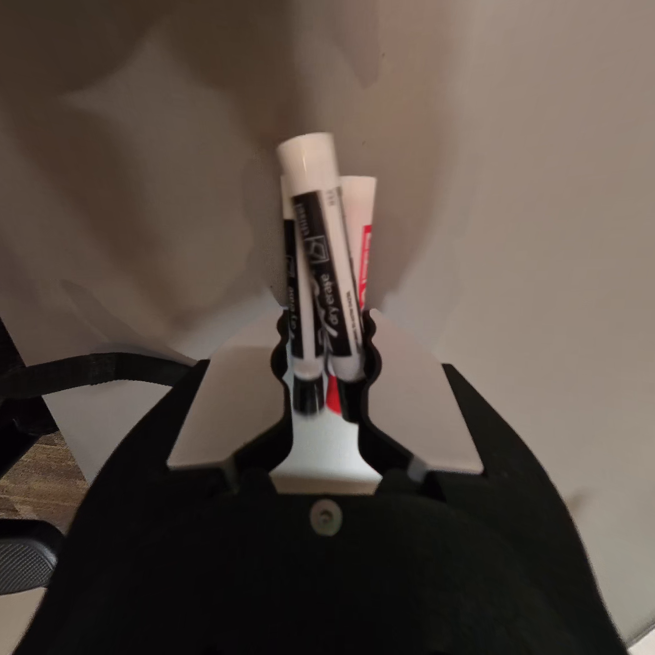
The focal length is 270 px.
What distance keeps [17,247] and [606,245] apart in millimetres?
292

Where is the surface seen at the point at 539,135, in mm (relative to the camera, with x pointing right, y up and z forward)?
(84, 76, 108)

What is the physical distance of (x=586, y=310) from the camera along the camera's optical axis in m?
0.137

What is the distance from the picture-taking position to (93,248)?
0.472 ft

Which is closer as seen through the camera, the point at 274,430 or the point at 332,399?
the point at 274,430

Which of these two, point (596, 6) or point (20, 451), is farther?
point (20, 451)

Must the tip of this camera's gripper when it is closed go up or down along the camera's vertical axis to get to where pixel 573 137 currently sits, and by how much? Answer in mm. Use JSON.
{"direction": "up", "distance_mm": 68}

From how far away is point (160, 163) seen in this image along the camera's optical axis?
0.406 ft

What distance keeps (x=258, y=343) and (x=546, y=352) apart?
152 mm

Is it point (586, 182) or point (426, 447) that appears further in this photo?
point (586, 182)

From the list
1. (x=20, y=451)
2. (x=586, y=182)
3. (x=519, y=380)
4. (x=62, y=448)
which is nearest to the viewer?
(x=586, y=182)

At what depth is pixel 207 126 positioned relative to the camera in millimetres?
116

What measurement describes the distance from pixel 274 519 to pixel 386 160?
0.130 metres

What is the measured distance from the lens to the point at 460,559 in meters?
0.046

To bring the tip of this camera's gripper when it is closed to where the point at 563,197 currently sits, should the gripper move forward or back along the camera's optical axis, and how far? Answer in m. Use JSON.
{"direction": "back", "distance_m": 0.029}

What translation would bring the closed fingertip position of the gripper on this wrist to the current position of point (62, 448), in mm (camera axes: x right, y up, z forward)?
(-1324, -614, 1230)

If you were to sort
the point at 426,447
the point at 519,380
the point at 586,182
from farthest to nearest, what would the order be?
the point at 519,380
the point at 586,182
the point at 426,447

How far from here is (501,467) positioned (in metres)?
0.063

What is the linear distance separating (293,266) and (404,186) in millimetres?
60

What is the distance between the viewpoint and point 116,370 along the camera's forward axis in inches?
6.22

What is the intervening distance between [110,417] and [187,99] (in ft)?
0.675

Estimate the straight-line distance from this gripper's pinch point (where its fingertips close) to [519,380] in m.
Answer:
0.118

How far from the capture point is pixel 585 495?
194mm

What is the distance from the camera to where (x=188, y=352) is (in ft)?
0.553

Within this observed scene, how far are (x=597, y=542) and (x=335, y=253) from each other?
0.309 m

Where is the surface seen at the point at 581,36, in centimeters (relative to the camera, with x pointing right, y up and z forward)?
(8.8, 10.1, 9.5)

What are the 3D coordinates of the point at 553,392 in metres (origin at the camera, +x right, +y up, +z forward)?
(0.131, -0.038, 0.160)
